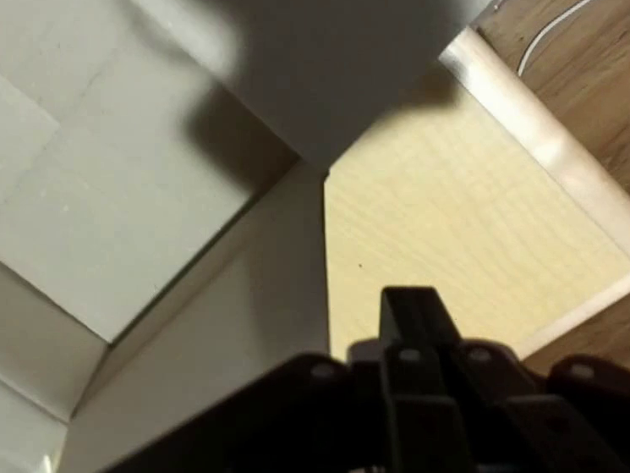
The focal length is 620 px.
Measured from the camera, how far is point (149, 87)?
16.37 inches

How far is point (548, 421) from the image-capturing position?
0.322 feet

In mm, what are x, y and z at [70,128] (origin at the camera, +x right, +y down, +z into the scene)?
(-173, -76, 435)

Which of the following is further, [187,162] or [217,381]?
[187,162]

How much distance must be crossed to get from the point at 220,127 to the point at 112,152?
0.082 meters

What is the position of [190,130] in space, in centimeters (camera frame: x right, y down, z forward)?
(-8.6, -7.2, 42.6)

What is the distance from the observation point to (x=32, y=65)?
0.419 meters

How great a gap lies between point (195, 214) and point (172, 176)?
33 millimetres

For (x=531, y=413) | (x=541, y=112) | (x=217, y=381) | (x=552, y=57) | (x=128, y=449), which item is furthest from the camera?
(x=552, y=57)

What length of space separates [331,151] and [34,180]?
24.9cm

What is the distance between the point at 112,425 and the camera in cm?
37.0

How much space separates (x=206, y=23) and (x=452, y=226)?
0.232 meters

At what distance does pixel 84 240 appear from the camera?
47.3 centimetres

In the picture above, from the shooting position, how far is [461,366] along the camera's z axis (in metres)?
0.124

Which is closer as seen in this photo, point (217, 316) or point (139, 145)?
point (217, 316)

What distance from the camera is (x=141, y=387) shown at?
1.218 ft

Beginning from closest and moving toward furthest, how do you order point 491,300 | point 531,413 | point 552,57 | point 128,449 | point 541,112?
point 531,413
point 128,449
point 541,112
point 491,300
point 552,57

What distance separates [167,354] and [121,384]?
6.1 cm

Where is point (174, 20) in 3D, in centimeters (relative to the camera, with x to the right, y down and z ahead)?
(-6.9, -10.6, 30.8)

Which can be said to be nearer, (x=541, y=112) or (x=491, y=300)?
(x=541, y=112)

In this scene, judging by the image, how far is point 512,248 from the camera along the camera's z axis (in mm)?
455

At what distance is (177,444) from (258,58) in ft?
0.824

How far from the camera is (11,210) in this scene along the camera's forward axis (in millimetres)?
470
